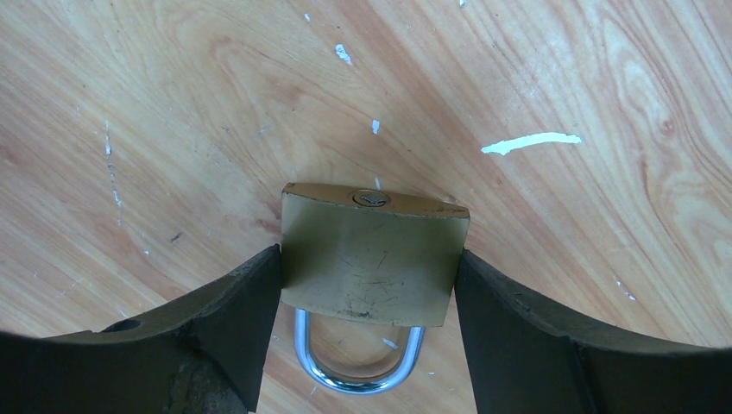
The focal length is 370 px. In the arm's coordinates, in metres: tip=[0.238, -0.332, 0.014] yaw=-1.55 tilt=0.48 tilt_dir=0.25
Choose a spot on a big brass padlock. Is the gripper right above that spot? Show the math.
Big brass padlock: at (375, 241)
Where the gripper would land: (369, 254)
Error right in the image ≈ 0.004 m
Error up in the image ≈ 0.015 m
Image right, in the arm's axes = (cos(yaw), sin(yaw)) = (cos(-1.55), sin(-1.55)) = (0.021, -1.000)
Image up, in the arm's axes = (-sin(yaw), cos(yaw)) = (1.000, 0.021)
Move = error right × image right + error up × image up = 0.004 × (0.021, -1.000) + 0.015 × (1.000, 0.021) = (0.015, -0.004) m
Goal = tip + move = (0.238, -0.332) + (0.015, -0.004) = (0.253, -0.336) m
Length of the move = √(0.015² + (-0.004)²) = 0.016 m
Lined up (within 0.02 m)? 0.016 < 0.02, so yes
